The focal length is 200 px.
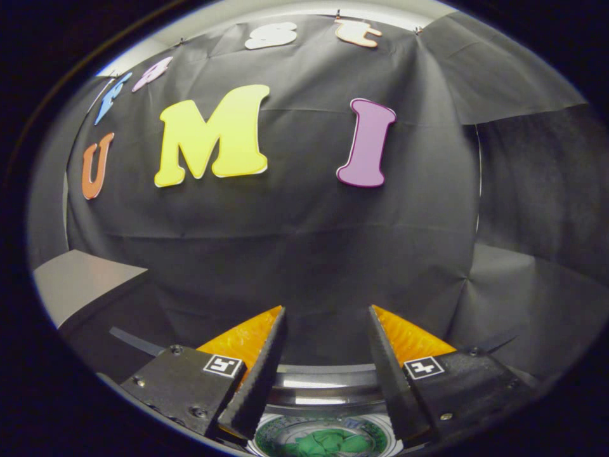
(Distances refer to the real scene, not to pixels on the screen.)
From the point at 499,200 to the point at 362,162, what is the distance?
0.369 meters

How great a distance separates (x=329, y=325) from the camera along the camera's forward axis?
1.656 ft

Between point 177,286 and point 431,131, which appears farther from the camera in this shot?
point 177,286

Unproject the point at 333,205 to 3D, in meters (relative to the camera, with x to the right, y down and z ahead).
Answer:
(0.063, -0.057, 0.445)

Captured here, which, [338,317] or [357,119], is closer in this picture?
[357,119]

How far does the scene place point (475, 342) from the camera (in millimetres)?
319

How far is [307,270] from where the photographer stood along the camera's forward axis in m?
0.472

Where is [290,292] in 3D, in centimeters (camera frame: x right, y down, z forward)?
(-3.7, 17.9, 48.1)

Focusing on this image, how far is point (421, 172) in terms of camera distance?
418mm

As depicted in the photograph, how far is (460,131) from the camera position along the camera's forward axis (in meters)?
0.341

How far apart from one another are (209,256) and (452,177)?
63.1 centimetres

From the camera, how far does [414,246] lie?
18.02 inches

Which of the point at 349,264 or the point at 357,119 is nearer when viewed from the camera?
the point at 357,119

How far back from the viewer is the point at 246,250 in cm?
45.5

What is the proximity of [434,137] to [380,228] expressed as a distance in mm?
309

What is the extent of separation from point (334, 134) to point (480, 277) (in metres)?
0.545

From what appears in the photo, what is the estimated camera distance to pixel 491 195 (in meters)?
0.340

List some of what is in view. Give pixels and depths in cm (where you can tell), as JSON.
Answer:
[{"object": "washing machine", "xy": [327, 390]}, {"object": "black cloth wall", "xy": [313, 242], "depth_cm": 45.9}]
